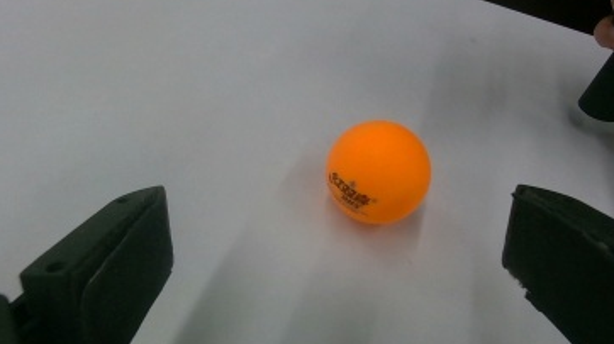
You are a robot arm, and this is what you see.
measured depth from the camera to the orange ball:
12.7 centimetres
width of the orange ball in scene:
3.8 centimetres
